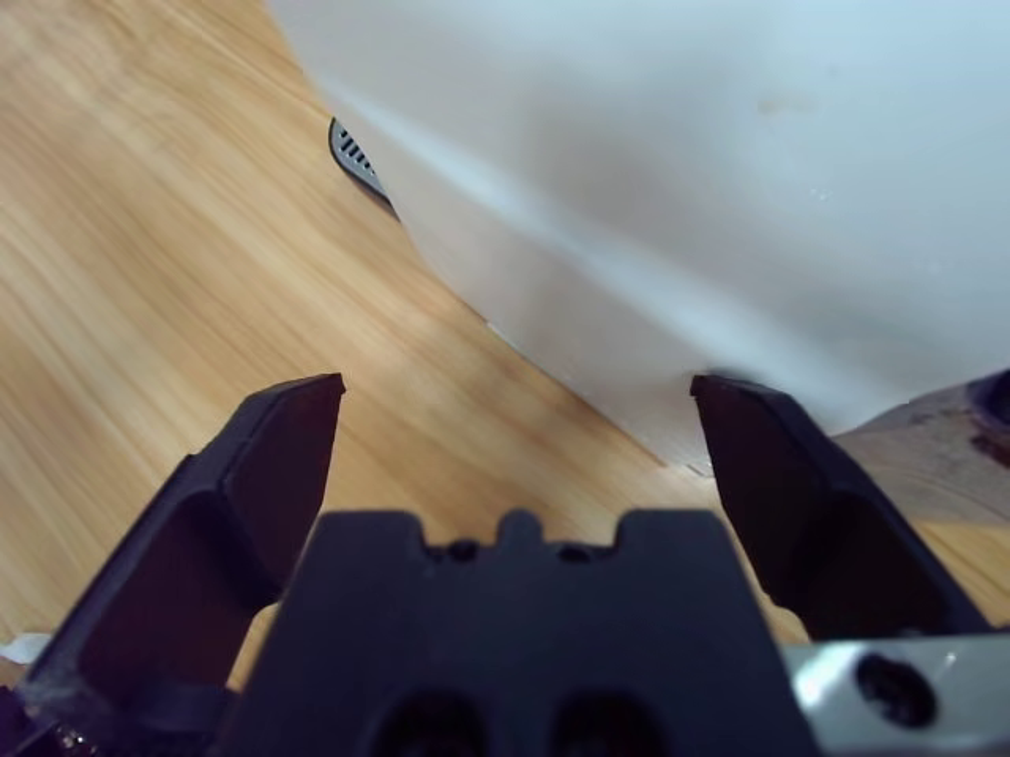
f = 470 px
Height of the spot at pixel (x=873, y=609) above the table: 6.7 inches
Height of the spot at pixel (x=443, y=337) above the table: 0.0 inches
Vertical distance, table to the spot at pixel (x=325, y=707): 8.0 inches
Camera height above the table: 9.7 inches
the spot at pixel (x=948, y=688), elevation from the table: 7.7 inches
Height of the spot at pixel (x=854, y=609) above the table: 6.6 inches
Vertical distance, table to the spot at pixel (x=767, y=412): 6.1 inches
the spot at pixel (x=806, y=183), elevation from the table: 7.2 inches
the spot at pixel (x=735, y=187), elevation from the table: 7.0 inches
